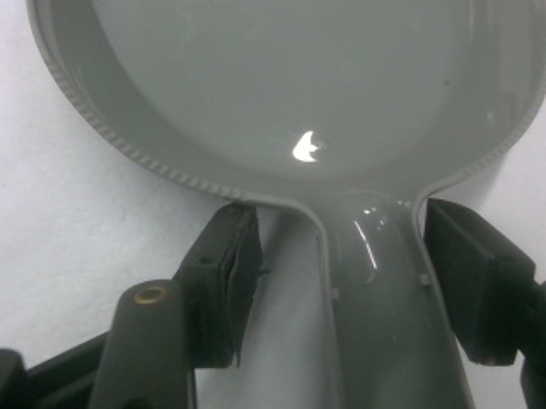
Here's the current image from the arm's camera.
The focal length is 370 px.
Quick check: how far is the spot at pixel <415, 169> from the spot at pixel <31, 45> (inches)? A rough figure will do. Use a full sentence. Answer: The distance of the spot at pixel <415, 169> from the spot at pixel <31, 45> is about 6 in.
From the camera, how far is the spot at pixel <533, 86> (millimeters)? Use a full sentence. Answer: The range from the camera to the spot at pixel <533, 86> is 122 mm.
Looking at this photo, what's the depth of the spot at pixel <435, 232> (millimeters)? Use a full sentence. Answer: The spot at pixel <435, 232> sits 89 mm from the camera.
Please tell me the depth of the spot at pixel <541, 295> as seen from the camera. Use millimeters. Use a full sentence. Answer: The estimated depth of the spot at pixel <541, 295> from the camera is 60 mm.
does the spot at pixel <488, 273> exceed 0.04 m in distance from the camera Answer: yes
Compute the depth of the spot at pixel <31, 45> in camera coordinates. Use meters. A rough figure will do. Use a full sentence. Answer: The camera sees the spot at pixel <31, 45> at a depth of 0.16 m.
